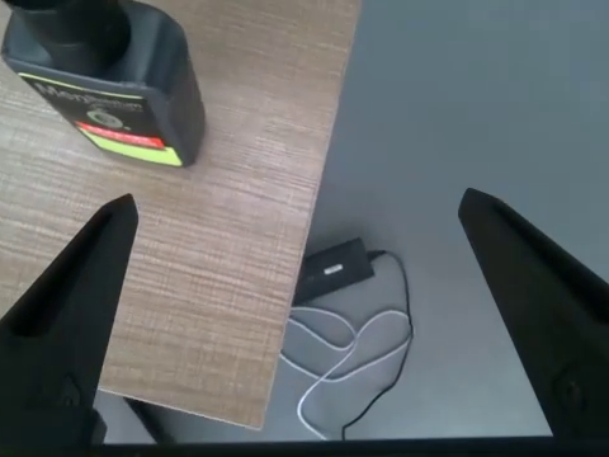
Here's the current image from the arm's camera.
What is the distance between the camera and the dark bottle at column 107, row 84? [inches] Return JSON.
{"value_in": 5.8}
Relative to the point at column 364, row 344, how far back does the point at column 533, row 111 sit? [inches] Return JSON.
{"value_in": 6.9}
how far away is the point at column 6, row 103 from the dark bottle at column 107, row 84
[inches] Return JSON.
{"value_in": 5.2}
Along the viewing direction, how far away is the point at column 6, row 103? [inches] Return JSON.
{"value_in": 9.0}
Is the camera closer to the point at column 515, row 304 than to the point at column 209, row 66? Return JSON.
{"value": true}
